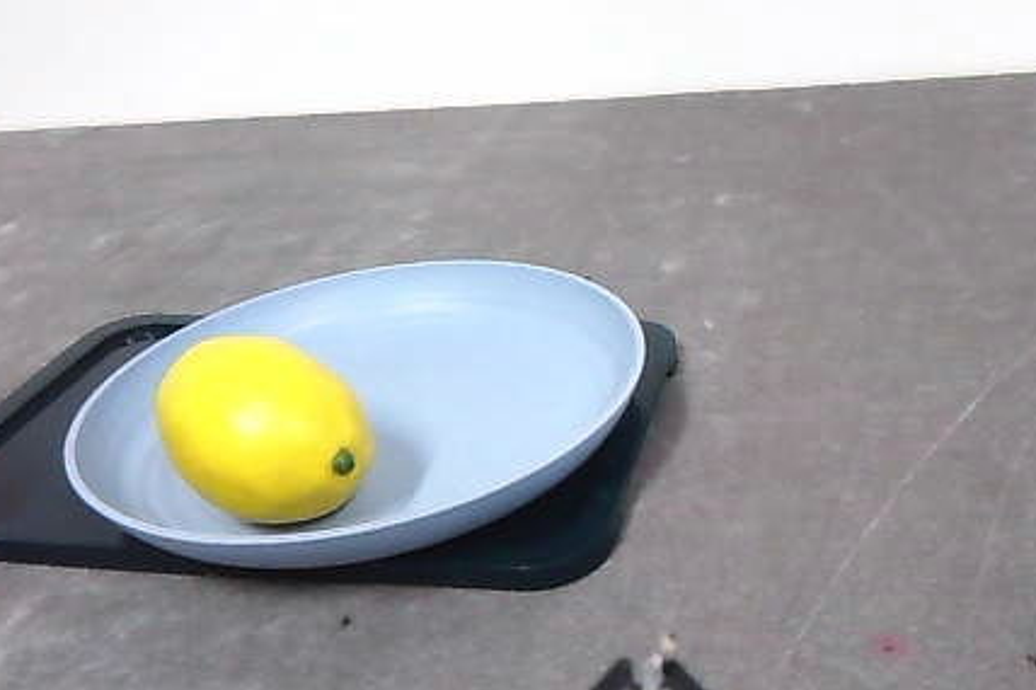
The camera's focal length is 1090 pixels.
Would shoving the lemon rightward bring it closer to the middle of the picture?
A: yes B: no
A: yes
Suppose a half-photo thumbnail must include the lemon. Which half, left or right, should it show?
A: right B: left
B: left
